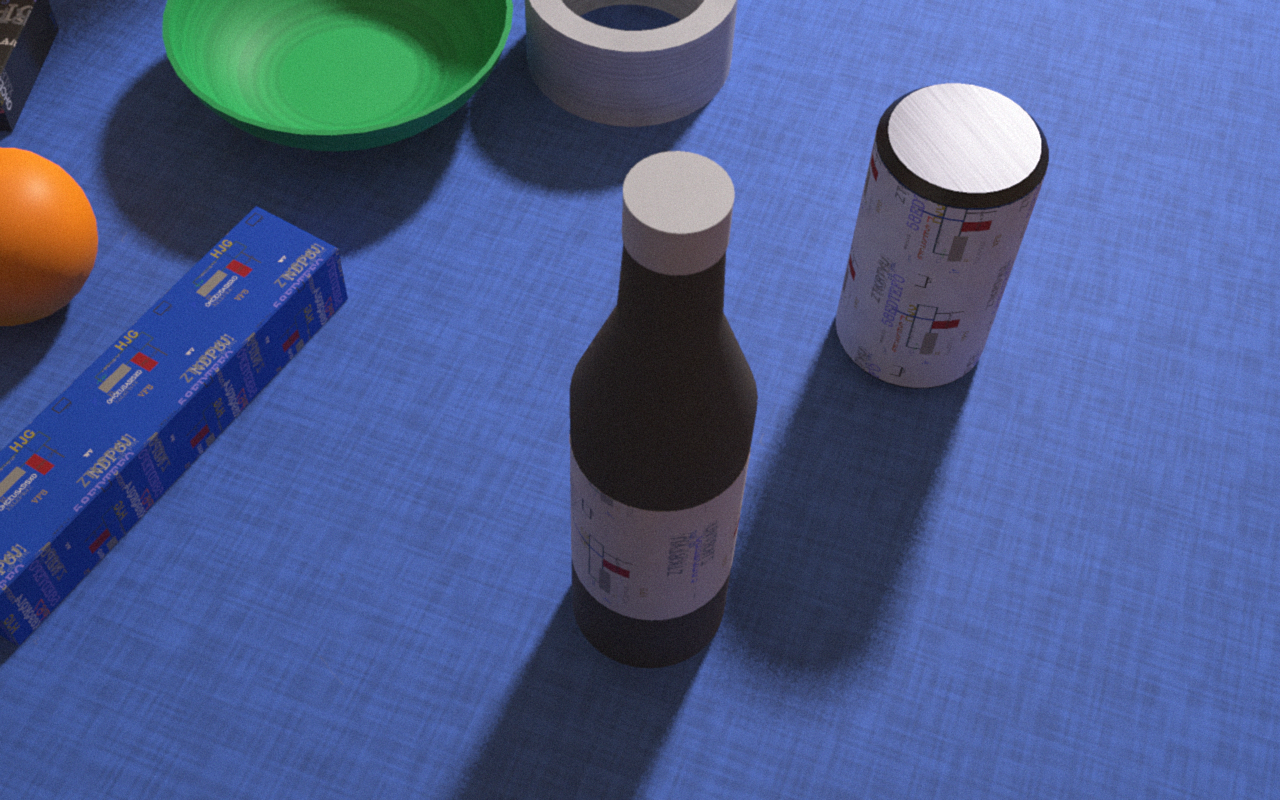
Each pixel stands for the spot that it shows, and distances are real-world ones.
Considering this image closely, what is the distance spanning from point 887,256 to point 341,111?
0.293 m

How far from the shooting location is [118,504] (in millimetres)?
592

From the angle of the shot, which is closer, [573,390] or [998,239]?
[573,390]

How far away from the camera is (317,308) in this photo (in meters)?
0.658

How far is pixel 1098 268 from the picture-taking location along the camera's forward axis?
0.703m

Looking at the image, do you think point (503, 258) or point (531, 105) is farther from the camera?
point (531, 105)

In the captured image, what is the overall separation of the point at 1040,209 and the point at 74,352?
445 mm

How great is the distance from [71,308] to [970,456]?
0.396 meters

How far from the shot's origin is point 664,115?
74.5 centimetres

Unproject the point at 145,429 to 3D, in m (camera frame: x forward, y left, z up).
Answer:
(0.593, 0.193, -0.011)

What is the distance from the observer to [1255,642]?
594 millimetres

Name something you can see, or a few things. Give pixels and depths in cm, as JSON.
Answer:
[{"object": "bowl", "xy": [335, 64], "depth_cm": 76.0}]

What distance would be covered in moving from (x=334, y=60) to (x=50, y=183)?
0.585 ft

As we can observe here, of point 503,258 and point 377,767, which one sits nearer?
point 377,767

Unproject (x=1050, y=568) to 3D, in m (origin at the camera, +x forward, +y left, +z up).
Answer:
(0.610, -0.164, -0.068)

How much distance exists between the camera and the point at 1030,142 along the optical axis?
0.577 m

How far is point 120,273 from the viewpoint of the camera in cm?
68.3

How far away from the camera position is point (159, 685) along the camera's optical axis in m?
0.569
